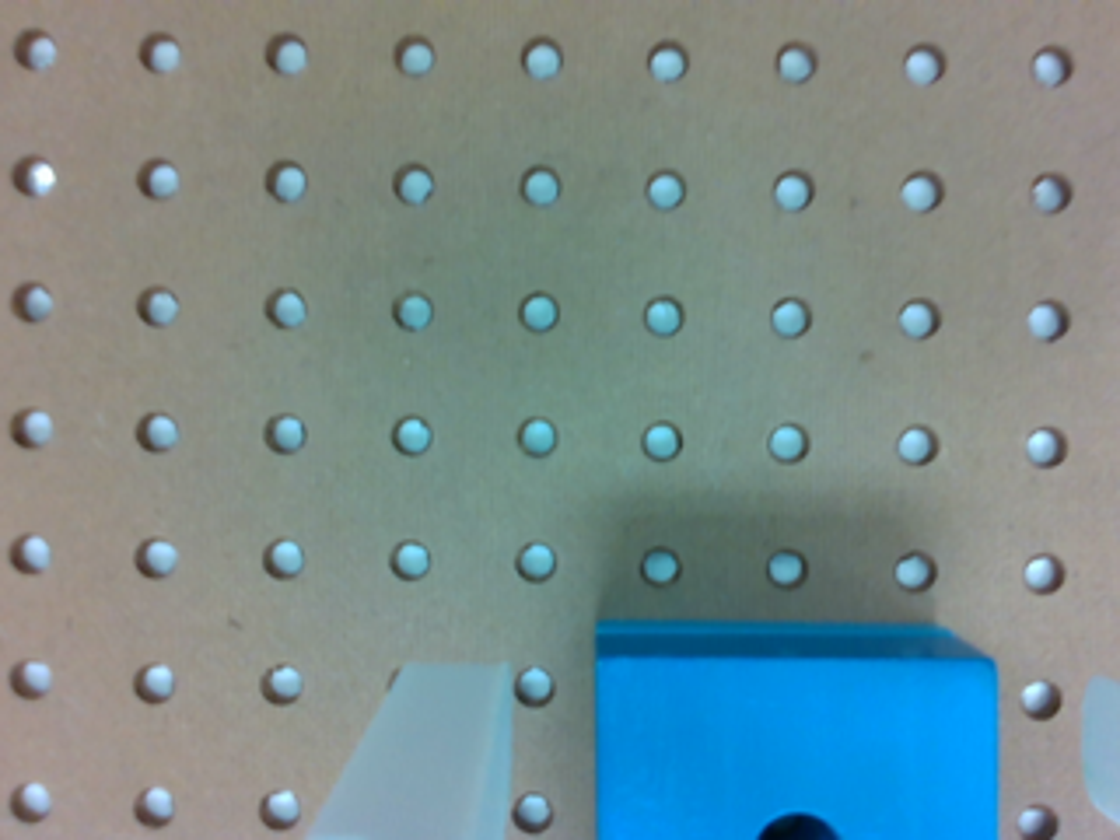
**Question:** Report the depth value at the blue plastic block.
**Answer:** The camera is 183 mm from the blue plastic block.

